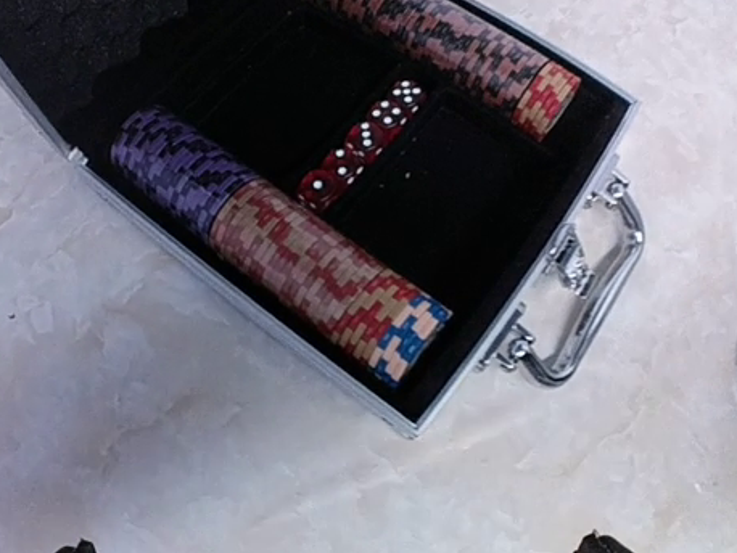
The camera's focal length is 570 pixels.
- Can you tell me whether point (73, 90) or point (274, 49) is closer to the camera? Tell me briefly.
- It's point (73, 90).
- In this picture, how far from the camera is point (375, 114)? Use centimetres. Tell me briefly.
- 26.9 cm.
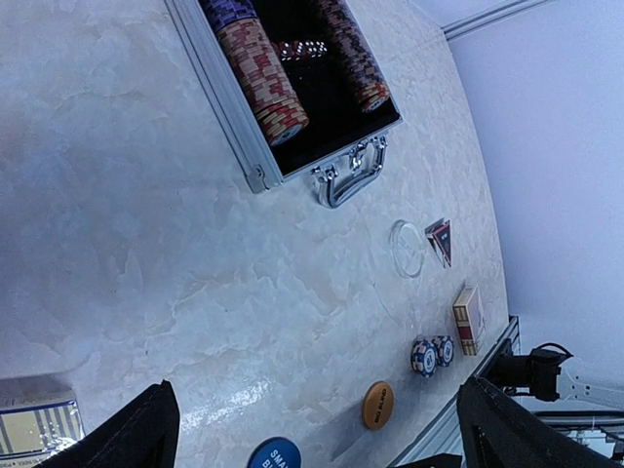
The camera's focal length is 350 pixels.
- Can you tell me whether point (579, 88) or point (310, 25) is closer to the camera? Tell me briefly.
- It's point (310, 25).
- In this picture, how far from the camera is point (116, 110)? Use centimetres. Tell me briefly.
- 17.8 cm.
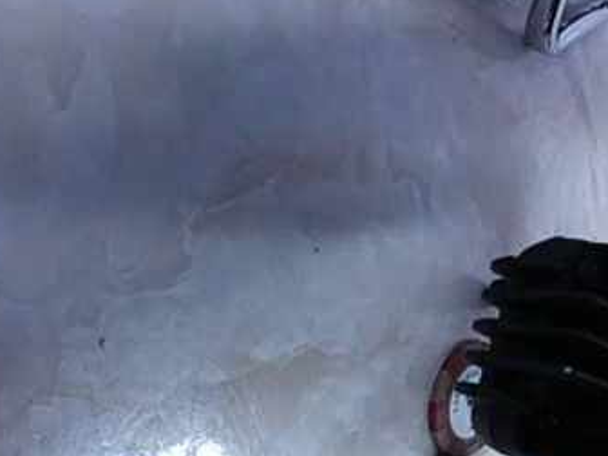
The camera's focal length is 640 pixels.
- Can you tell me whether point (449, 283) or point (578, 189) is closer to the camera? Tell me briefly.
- It's point (449, 283).
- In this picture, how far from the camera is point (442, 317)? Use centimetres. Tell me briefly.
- 19.4 cm.
